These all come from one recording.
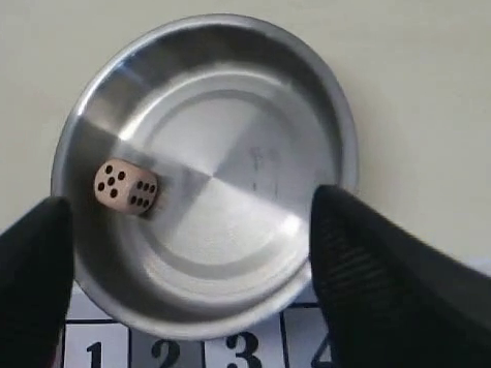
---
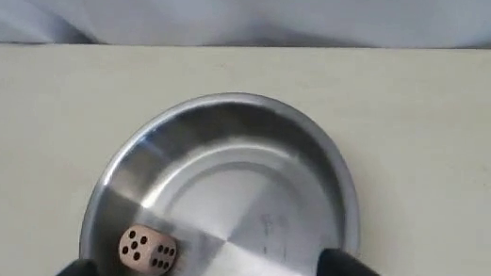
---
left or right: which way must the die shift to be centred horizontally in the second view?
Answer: Right
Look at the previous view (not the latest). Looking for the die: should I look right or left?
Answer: Left
